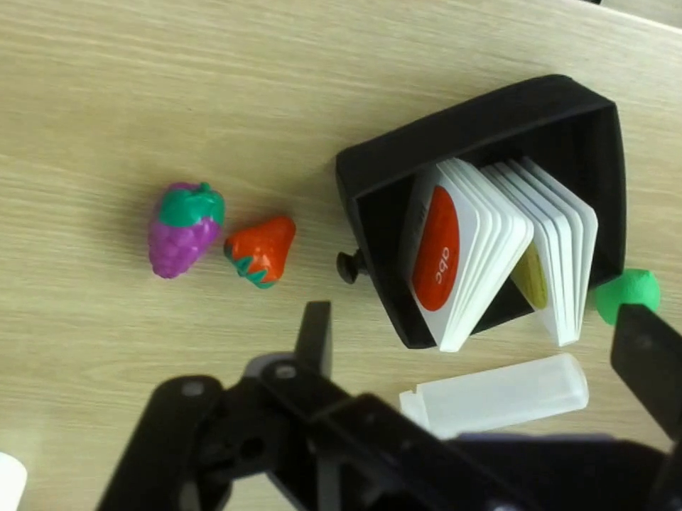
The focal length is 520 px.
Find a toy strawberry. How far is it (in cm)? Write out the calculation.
Pixel: (262, 248)
Opposite edges: (254, 224), (276, 281)
Apparent size = sqrt((276 - 254)**2 + (281 - 224)**2) = 61 px
Physical size ~ 4.1 cm
Distance from the camera = focal length * physical size / apparent size = 520 * 4.1 / 61 = 35.0 cm
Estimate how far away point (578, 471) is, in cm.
8.8
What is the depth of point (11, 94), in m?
0.303
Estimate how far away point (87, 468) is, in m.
0.478
